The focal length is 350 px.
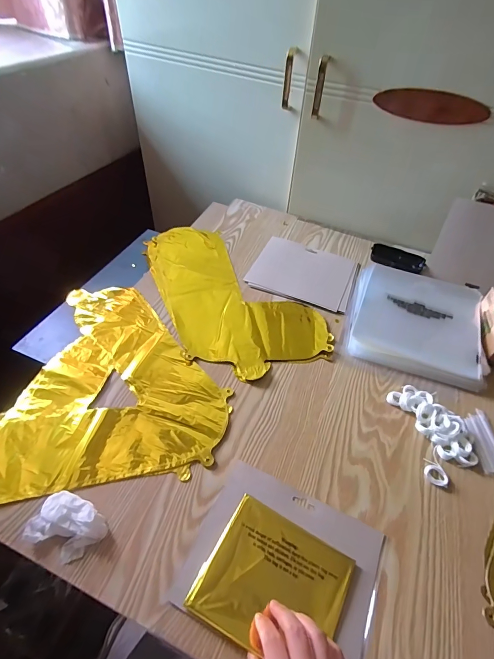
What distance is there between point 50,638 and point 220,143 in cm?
133.4

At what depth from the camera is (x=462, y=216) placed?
696 mm

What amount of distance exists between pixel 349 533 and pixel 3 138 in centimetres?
106.1

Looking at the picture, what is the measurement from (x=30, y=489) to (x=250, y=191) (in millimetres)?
1102

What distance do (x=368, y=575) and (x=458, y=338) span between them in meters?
0.406

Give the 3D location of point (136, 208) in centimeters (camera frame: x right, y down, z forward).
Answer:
(-40.8, -44.6, 129.9)

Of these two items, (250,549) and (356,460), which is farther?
(356,460)

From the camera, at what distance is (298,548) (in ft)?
1.306

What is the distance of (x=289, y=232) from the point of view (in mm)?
836

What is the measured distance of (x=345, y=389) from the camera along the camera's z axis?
55.4 centimetres

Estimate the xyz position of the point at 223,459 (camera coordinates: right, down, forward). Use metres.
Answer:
(-0.031, 0.173, 0.469)

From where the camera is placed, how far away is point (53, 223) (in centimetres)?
104.1

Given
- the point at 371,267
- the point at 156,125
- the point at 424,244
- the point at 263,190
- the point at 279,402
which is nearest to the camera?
the point at 279,402

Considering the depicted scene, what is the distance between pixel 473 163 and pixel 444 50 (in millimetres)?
204

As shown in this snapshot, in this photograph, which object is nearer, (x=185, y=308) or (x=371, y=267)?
(x=185, y=308)

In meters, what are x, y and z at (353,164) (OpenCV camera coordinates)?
(0.230, -0.357, 0.761)

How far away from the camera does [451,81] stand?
2.063 ft

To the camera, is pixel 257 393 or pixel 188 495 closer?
pixel 188 495

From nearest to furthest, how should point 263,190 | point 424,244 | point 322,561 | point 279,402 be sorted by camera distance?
1. point 322,561
2. point 279,402
3. point 424,244
4. point 263,190

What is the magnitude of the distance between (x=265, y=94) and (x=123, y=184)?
0.546m

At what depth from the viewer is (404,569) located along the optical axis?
39.8 centimetres

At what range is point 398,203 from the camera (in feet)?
2.592

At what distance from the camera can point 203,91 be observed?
3.380ft
